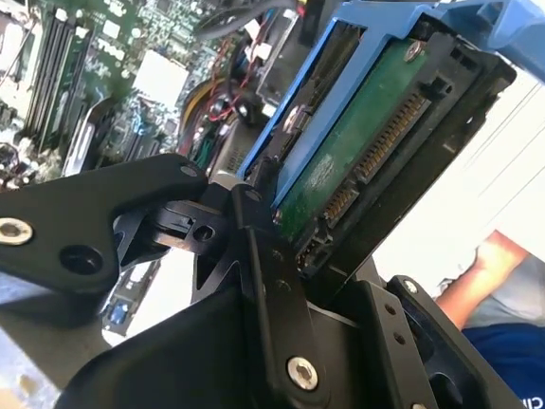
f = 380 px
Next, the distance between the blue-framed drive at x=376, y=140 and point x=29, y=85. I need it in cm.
42.8 cm
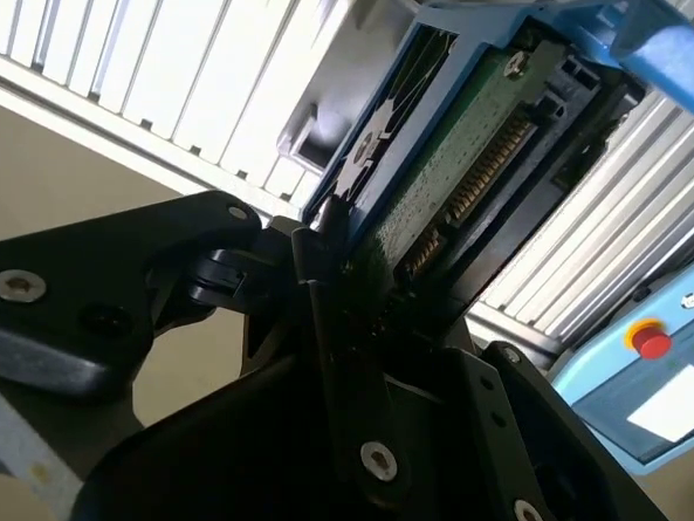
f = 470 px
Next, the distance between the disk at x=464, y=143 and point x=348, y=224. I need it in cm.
4.8 cm
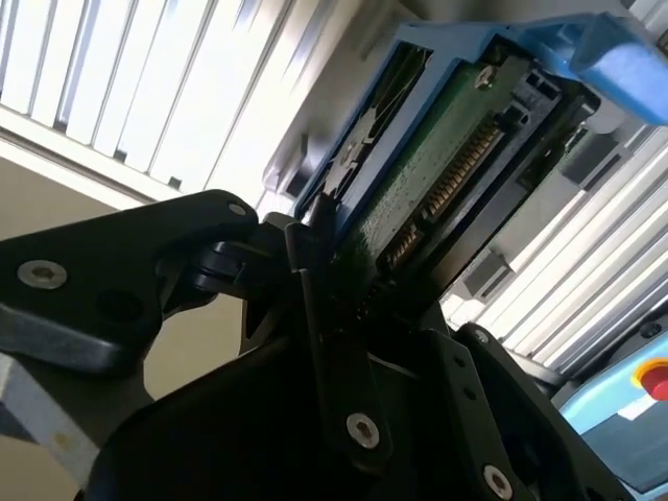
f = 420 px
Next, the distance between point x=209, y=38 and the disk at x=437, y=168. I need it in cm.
21.3 cm
